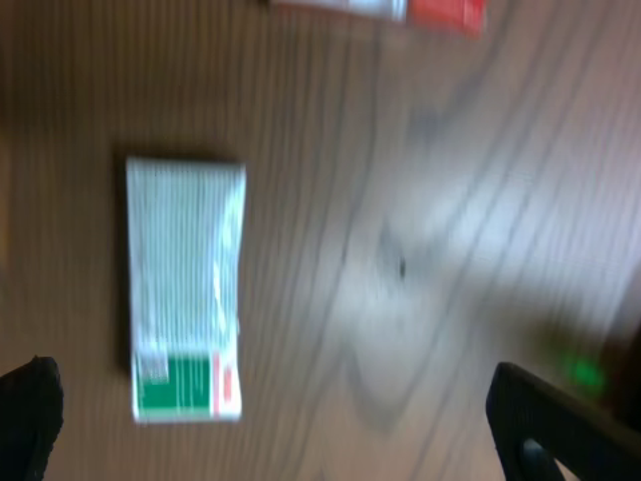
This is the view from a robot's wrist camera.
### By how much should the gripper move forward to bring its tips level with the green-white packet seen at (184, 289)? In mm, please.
~90 millimetres

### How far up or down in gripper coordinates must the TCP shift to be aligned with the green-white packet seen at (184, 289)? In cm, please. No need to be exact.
down: 3 centimetres

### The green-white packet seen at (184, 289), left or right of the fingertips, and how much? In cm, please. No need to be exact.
left: 4 centimetres

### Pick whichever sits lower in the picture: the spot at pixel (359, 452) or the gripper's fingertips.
the spot at pixel (359, 452)

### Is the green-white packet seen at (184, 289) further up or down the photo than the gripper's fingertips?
up

